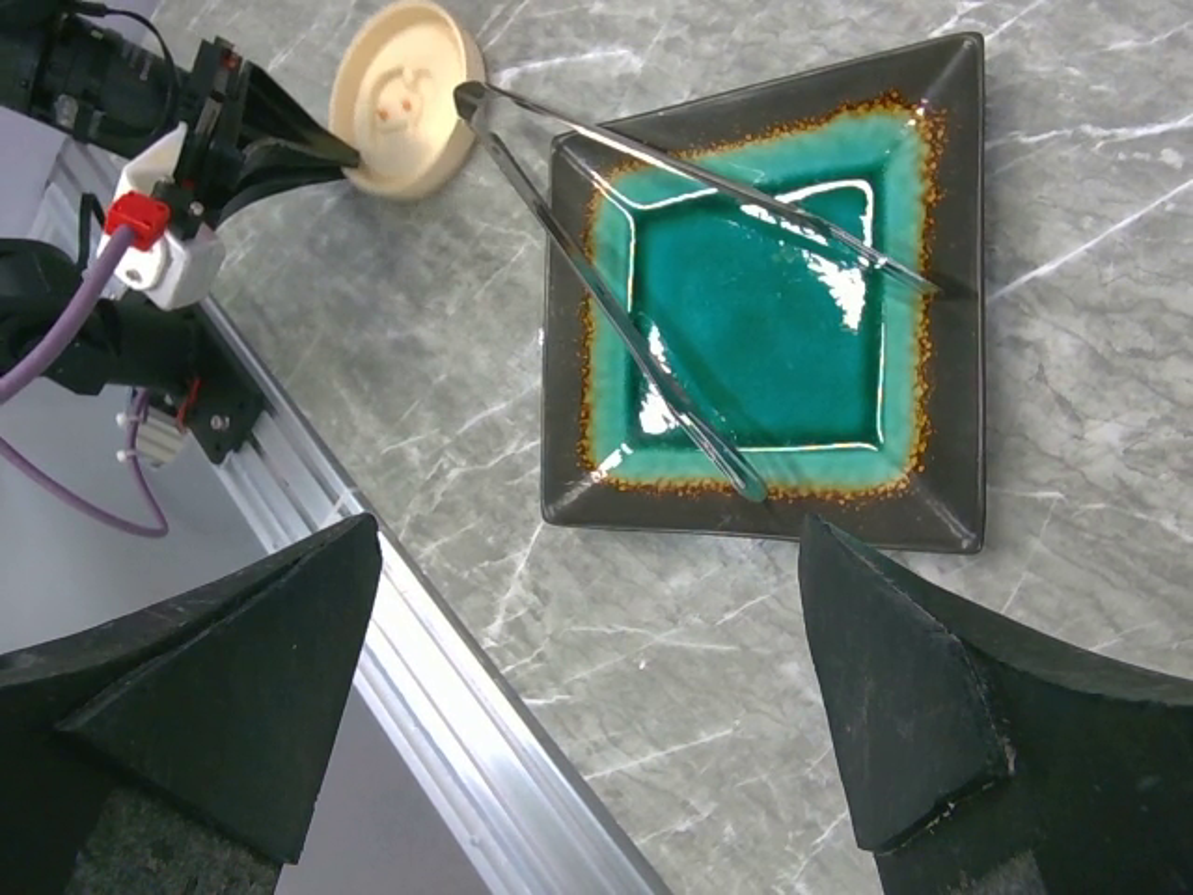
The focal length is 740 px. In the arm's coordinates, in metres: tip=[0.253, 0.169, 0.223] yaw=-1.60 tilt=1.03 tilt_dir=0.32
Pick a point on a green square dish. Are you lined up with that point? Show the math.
Green square dish: at (746, 521)
Where the gripper would land, going straight down: (834, 507)
Gap right in the image ≈ -0.034 m
Gap up in the image ≈ -0.006 m
Image right, in the arm's axes = (cos(yaw), sin(yaw)) = (cos(-1.60), sin(-1.60)) = (-0.029, -1.000)
Image up, in the arm's axes = (-sin(yaw), cos(yaw)) = (1.000, -0.029)
Move = gap right × image right + gap up × image up = -0.034 × (-0.029, -1.000) + (-0.006) × (1.000, -0.029) = (-0.005, 0.034) m
Target = tip + move = (0.253, 0.169) + (-0.005, 0.034) = (0.248, 0.203) m
Length of the move = √((-0.005)² + 0.034²) = 0.034 m
Lined up (within 0.02 m)? 0.034 ≥ 0.02, so no
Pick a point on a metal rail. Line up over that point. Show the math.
Metal rail: at (466, 746)
Where the gripper would land, going straight down: (834, 507)
Gap right in the image ≈ -0.215 m
Gap up in the image ≈ -0.144 m
Image right, in the arm's axes = (cos(yaw), sin(yaw)) = (cos(-1.60), sin(-1.60)) = (-0.029, -1.000)
Image up, in the arm's axes = (-sin(yaw), cos(yaw)) = (1.000, -0.029)
Move = gap right × image right + gap up × image up = -0.215 × (-0.029, -1.000) + (-0.144) × (1.000, -0.029) = (-0.138, 0.219) m
Target = tip + move = (0.253, 0.169) + (-0.138, 0.219) = (0.115, 0.388) m
Length of the move = √((-0.138)² + 0.219²) = 0.259 m
Lined up before moving (within 0.02 m)? 0.259 ≥ 0.02, so no
